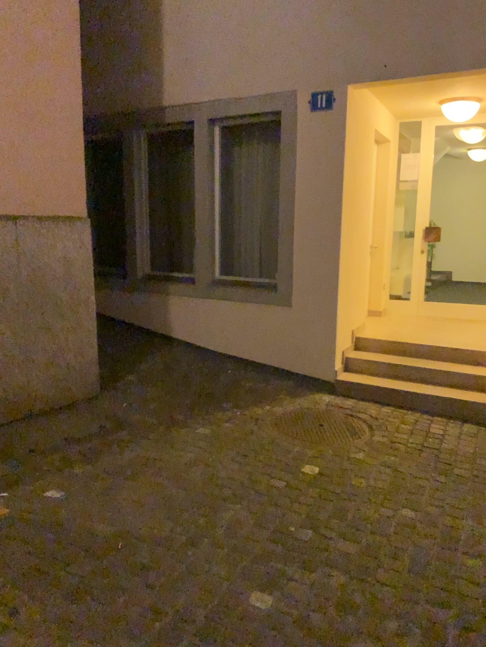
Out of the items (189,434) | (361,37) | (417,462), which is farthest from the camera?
(361,37)

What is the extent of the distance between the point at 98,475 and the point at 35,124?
7.92 feet

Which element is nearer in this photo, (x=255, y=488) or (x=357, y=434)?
(x=255, y=488)

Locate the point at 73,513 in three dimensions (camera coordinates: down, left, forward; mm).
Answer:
(923, 790, 2523)

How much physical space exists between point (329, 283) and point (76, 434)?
2456mm

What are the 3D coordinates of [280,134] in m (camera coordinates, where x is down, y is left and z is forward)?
(-1.63, -0.35, 4.81)

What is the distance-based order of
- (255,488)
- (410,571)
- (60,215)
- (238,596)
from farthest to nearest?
(60,215) > (255,488) > (410,571) > (238,596)

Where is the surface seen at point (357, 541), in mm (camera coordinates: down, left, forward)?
(1029, -526, 2463)

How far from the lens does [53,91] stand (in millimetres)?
3787

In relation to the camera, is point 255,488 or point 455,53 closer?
point 255,488

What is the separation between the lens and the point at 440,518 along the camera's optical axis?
8.87 feet

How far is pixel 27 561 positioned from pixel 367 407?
2848mm

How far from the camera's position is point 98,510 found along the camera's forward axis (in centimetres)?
256

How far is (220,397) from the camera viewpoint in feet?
14.4

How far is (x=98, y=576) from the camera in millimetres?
2100

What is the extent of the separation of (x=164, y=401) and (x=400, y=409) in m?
1.85

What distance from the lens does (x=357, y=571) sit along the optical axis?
7.41 ft

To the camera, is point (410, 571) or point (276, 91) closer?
point (410, 571)

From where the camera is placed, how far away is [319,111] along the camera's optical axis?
453 centimetres

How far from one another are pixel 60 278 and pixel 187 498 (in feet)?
6.63

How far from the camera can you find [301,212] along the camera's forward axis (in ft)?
15.6

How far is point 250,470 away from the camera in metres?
3.11

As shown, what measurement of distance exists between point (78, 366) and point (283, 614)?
272 centimetres
